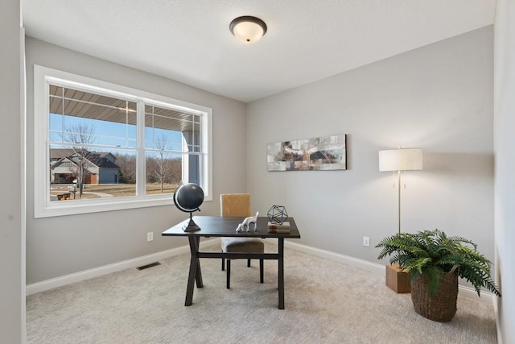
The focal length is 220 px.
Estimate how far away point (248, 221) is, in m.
2.131
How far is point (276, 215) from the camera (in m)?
2.322
